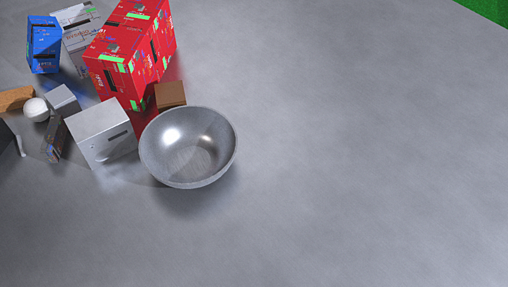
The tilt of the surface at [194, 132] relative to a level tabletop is 43°.
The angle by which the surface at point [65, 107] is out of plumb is 0°.
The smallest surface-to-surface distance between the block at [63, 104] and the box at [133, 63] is 1.3in.
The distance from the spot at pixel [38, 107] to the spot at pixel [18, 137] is 2.3in.
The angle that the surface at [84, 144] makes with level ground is 90°.
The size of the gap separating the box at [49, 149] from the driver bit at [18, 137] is 1.4in.
